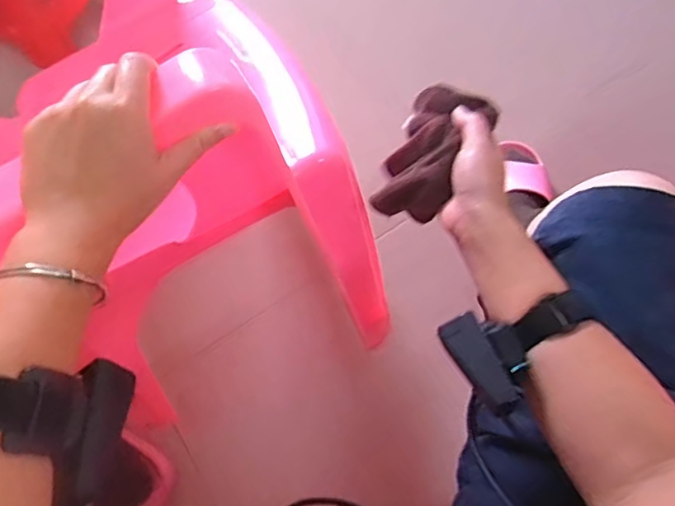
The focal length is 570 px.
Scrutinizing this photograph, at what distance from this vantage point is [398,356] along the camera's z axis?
82.4 cm

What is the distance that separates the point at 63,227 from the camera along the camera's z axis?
291 millimetres

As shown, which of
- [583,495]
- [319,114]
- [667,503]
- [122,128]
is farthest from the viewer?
[319,114]

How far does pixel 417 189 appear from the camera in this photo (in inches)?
19.41

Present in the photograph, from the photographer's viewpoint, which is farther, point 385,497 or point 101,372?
point 385,497

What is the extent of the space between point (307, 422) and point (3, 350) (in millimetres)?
651

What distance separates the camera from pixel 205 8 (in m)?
0.704

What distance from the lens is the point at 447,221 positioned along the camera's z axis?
0.469 m

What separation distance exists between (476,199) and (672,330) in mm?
157

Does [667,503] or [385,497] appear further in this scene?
[385,497]

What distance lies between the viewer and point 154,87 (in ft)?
1.055

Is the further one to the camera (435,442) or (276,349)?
(276,349)

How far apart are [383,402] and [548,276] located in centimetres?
43.8

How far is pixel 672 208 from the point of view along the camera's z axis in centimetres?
43.0

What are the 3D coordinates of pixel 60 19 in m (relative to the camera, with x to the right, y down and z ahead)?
(-0.516, -0.435, 0.987)

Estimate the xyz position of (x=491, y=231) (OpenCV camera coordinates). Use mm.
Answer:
(119, -18, 448)

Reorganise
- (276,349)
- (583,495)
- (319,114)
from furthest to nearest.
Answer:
(276,349) → (319,114) → (583,495)

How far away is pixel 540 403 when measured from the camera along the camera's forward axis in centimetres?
40.8

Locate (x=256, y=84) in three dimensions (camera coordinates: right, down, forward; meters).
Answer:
(-0.107, -0.221, 0.716)

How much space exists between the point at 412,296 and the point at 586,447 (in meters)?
0.425

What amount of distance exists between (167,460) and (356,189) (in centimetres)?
49.7

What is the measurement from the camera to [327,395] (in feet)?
2.851

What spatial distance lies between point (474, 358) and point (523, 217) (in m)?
0.448
